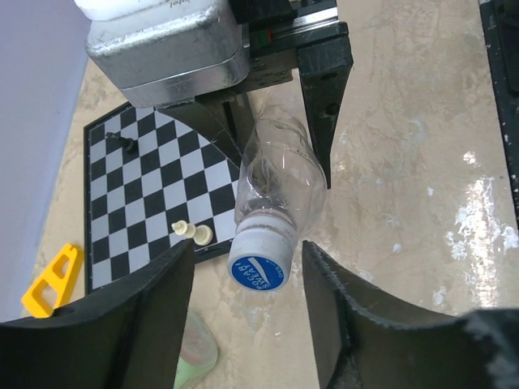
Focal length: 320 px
* **sideways alignment to the chessboard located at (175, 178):** Left: 11.8 centimeters
* **approach-axis distance from the jaw tips to the chessboard:** 24.1 centimeters
